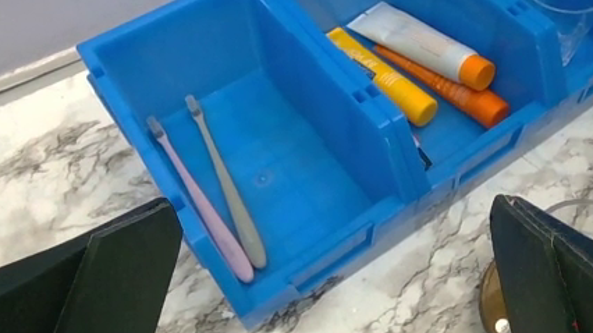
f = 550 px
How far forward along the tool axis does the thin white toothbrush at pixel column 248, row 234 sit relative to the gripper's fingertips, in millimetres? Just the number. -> 141
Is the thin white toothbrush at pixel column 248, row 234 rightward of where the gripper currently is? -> no
